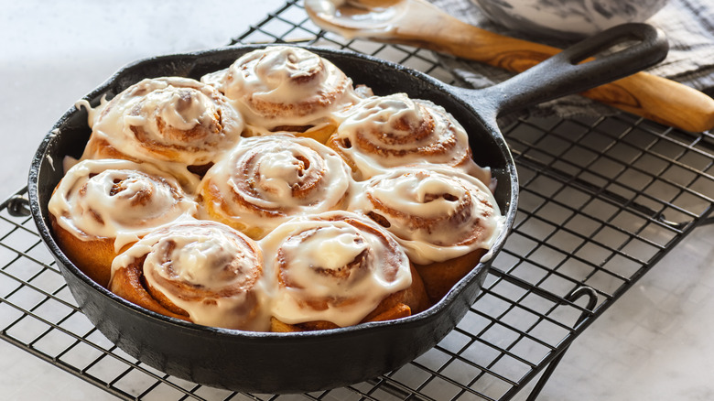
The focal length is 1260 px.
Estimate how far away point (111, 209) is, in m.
0.663
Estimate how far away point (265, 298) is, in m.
0.635
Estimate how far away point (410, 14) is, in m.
0.937
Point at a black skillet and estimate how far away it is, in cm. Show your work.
Pixel: (335, 344)
Opposite edges: (102, 330), (665, 51)
Apparent size = √((665 − 102)² + (330 − 51)²) = 628 px
True size ≈ 32.4 cm
Depth = focal length × true size ÷ apparent size = 1260 × 32.4 ÷ 628 = 65.0 cm
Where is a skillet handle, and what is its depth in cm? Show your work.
Pixel: (578, 70)
Opposite edges: (477, 103), (665, 37)
Apparent size = √((665 − 477)² + (103 − 37)²) = 199 px
True size ≈ 12.8 cm
Depth = focal length × true size ÷ apparent size = 1260 × 12.8 ÷ 199 = 81.0 cm
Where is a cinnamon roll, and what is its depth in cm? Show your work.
Pixel: (339, 274)
Opposite edges: (265, 263), (421, 285)
Apparent size = √((421 − 265)² + (285 − 263)²) = 158 px
True size ≈ 8.0 cm
Depth = focal length × true size ÷ apparent size = 1260 × 8.0 ÷ 158 = 63.8 cm
